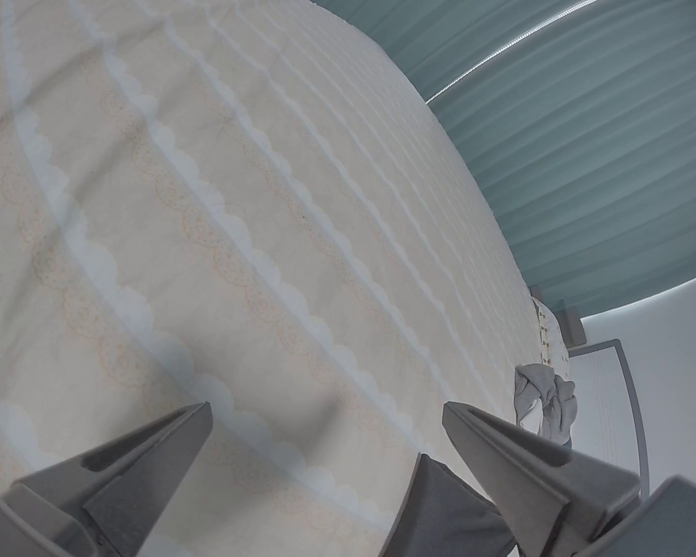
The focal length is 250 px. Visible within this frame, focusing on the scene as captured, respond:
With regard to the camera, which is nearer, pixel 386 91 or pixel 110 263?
pixel 110 263

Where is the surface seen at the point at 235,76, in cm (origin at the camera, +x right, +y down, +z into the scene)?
(-10.4, -19.7, 18.9)

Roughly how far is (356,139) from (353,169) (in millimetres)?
69

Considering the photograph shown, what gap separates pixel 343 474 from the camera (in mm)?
142

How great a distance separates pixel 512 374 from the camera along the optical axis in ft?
1.646

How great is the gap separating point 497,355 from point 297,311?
456 mm

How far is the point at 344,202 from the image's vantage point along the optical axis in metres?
0.240

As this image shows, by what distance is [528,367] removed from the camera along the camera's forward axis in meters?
0.521

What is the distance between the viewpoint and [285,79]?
247mm

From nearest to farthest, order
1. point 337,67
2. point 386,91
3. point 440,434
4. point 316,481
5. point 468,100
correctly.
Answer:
point 316,481 → point 440,434 → point 337,67 → point 386,91 → point 468,100

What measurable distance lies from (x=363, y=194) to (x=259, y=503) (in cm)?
27.7

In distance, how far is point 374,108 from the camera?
415mm

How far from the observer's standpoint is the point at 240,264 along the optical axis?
143 mm

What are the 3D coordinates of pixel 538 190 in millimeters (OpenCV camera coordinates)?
(1090, -501, 1212)

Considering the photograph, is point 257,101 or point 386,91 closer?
point 257,101

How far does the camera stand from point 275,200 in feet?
0.587

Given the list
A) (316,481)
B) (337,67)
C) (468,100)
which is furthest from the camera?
(468,100)

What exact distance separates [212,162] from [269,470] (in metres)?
0.196

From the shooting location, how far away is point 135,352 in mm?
88

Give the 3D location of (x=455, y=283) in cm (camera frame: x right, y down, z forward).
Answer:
(16.7, 0.7, 38.0)

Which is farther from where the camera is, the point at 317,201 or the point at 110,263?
the point at 317,201

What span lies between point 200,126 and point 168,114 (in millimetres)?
25

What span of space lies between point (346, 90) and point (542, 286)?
176.2 cm
